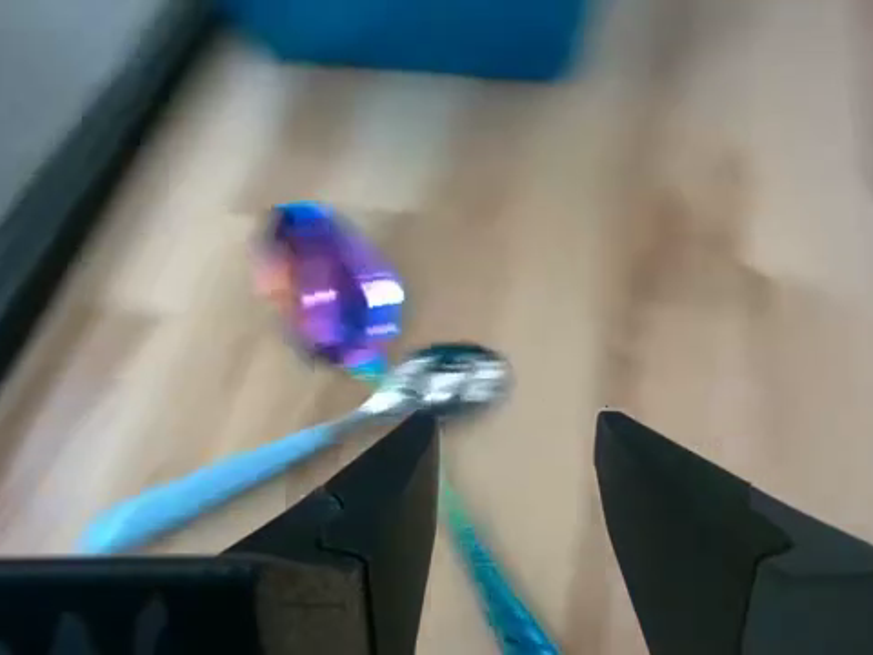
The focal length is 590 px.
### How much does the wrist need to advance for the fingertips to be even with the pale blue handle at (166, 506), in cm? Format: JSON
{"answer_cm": 6.9}

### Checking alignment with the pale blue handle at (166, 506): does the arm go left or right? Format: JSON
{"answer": "left"}

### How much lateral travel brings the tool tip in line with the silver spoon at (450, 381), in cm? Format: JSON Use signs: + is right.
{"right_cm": -1.6}

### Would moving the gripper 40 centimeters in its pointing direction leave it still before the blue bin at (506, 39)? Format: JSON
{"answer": false}

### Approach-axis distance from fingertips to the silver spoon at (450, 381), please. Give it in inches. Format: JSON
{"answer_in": 3.8}

